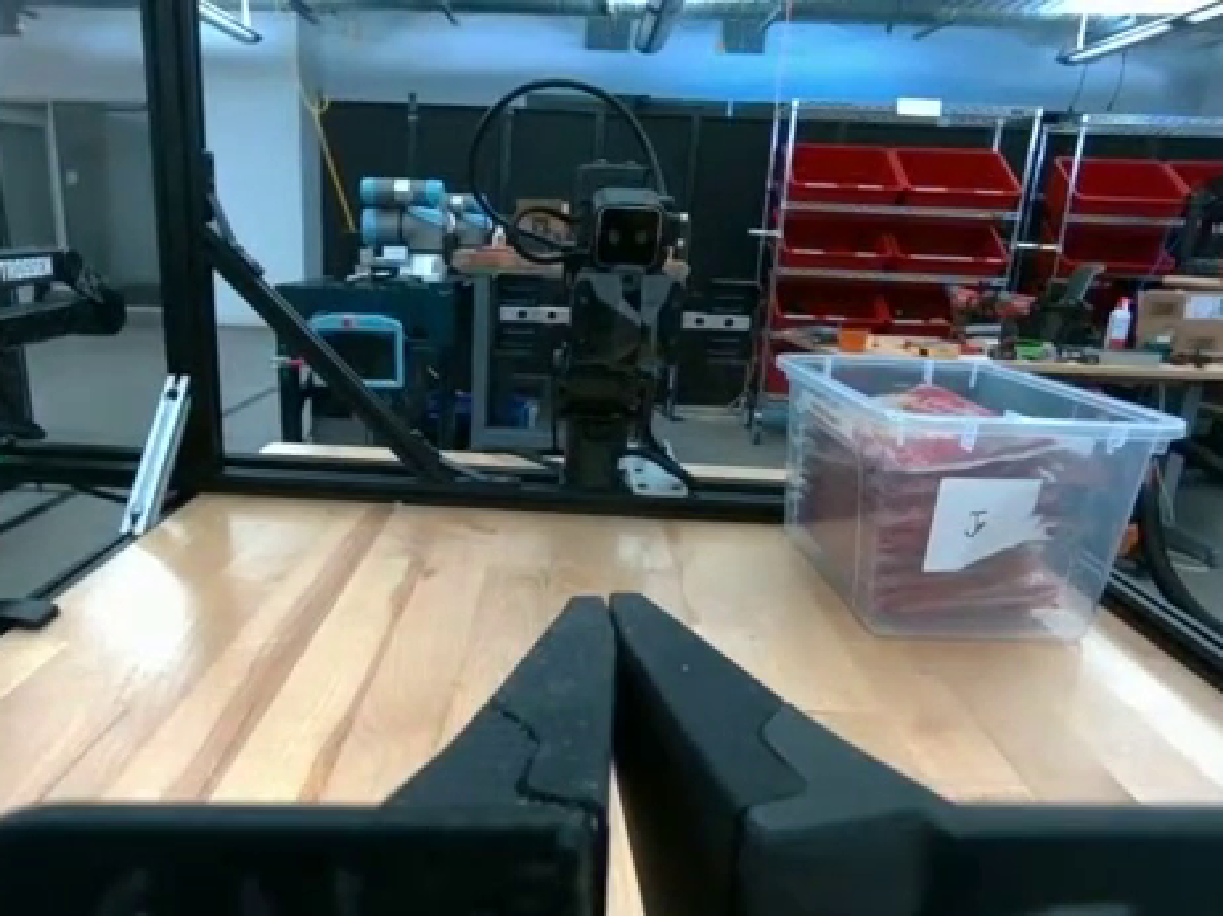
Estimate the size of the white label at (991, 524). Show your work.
Real size ≈ 6.6 cm
Endpoints: (933, 524), (1041, 524)
Size in the image = 1041 - 933 = 108 px
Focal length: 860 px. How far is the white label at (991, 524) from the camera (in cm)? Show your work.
Distance from the camera = focal length · real size / size in the image = 860 · 6.6 / 108 = 52.6 cm
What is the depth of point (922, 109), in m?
4.332
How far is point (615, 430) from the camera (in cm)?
75.6
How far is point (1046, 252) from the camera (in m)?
4.133
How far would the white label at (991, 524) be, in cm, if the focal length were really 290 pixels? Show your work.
Distance from the camera = focal length · real size / size in the image = 290 · 6.6 / 108 = 17.7 cm
